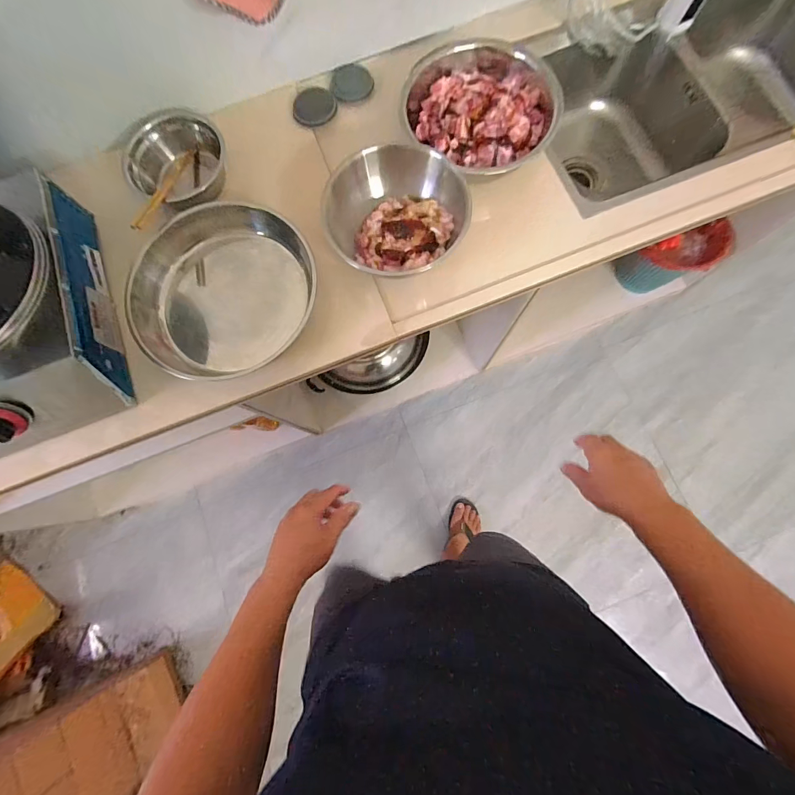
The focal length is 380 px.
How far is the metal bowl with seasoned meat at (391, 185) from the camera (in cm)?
58.0
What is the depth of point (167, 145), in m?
0.606
